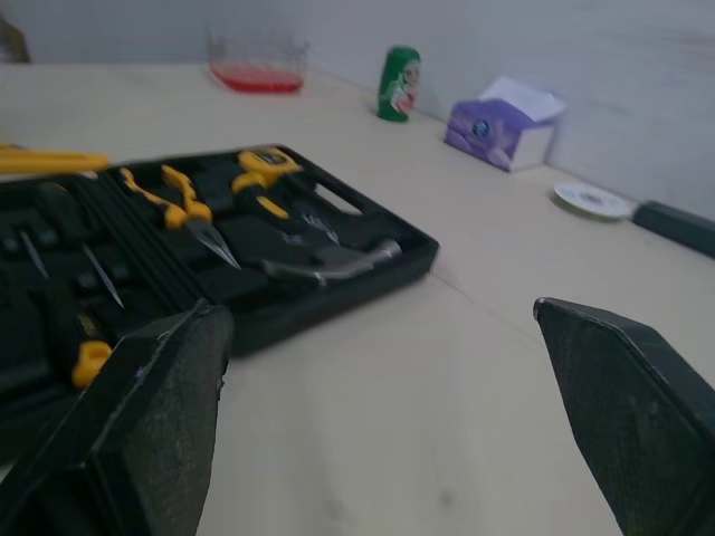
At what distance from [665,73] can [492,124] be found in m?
0.213

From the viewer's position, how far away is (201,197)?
0.363m

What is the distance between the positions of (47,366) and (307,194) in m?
0.234

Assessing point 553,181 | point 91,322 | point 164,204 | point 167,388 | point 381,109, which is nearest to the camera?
point 167,388

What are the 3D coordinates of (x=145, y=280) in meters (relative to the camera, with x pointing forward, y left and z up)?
(0.271, 0.133, -0.008)

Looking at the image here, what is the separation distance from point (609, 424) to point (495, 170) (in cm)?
58.3

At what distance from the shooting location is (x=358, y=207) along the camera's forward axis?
39.5 centimetres

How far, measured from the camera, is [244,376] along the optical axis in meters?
0.247

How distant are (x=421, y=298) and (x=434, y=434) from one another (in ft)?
0.402

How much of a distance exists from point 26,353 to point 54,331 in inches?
0.67

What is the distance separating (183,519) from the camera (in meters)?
0.068

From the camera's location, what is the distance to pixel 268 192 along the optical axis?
1.324ft

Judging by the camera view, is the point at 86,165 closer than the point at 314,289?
No

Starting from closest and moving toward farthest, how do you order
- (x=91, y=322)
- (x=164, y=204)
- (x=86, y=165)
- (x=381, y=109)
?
(x=91, y=322)
(x=164, y=204)
(x=86, y=165)
(x=381, y=109)

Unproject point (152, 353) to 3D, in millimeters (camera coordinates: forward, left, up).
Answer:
(69, 33, -13)

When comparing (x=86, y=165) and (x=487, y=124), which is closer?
(x=86, y=165)

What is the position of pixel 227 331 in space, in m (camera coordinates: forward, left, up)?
(0.102, 0.031, -0.014)

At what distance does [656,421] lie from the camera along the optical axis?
63mm

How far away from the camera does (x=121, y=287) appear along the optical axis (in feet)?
0.884

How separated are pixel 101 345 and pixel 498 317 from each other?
261 millimetres

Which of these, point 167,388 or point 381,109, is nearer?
point 167,388

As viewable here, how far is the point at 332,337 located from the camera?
28.5cm

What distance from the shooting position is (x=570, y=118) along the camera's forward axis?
63.6 centimetres
